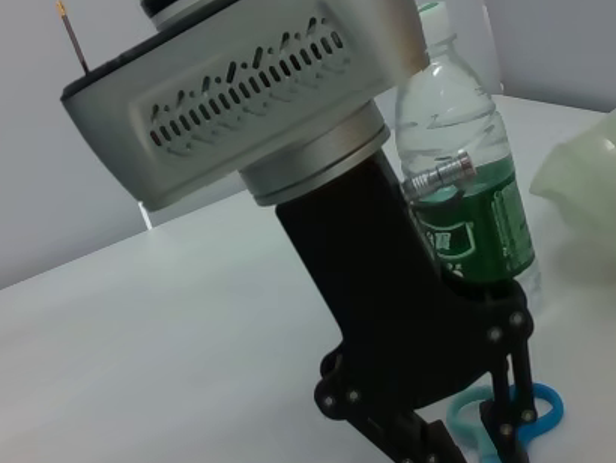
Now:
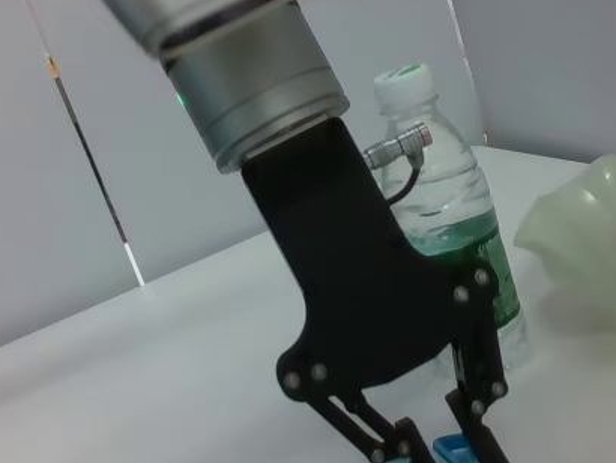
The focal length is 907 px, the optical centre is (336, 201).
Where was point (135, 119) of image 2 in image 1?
hidden
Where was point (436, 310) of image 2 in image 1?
moved
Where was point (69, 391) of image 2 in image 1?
[76, 333]
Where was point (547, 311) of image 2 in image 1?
[562, 262]
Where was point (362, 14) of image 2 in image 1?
out of view
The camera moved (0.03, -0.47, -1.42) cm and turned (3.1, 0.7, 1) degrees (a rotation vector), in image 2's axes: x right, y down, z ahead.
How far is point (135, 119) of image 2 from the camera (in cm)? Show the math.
Match in image 1: hidden, so can't triangulate
Estimated depth ≈ 87.7 cm
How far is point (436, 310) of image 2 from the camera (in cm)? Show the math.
Match in image 1: it moved, so can't triangulate
Estimated depth ≈ 32.4 cm
